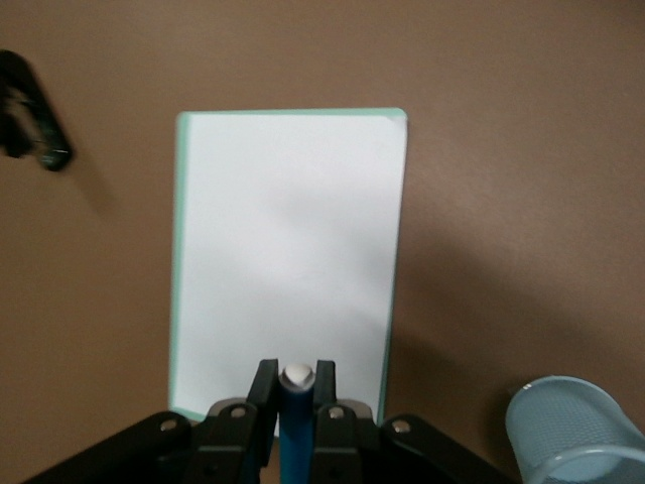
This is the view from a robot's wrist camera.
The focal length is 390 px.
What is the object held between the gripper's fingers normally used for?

It is normally used for writing or drawing.

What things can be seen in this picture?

There is a white board with a mint green edge, a blue marker in a black gripper, a pale mesh cup and a black object on a brown surface.

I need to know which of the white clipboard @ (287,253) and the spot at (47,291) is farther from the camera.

spot at (47,291)

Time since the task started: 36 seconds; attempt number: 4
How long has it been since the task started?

It has been 36 seconds since the task started.

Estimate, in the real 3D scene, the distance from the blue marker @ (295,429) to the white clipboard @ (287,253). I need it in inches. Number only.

8.6

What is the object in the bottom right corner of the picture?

It is a pale mesh-patterned cup or small basket.

